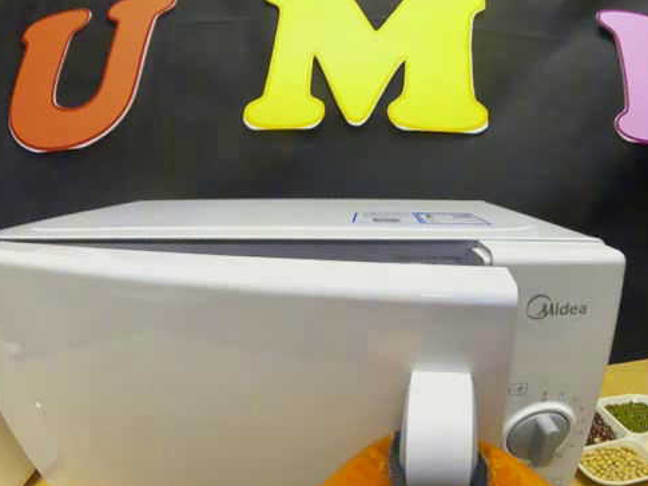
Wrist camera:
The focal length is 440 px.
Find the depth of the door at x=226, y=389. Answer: Around 13.7 cm.
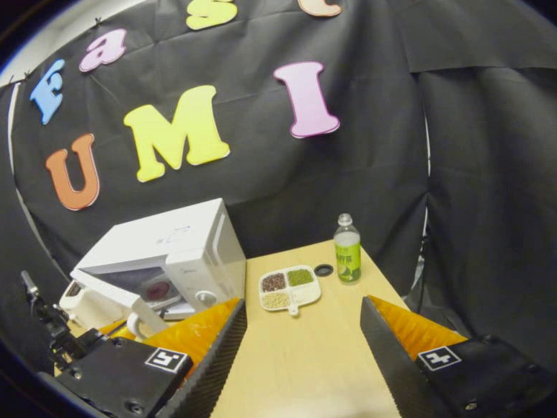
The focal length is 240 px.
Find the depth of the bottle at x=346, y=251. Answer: Around 50.2 cm.
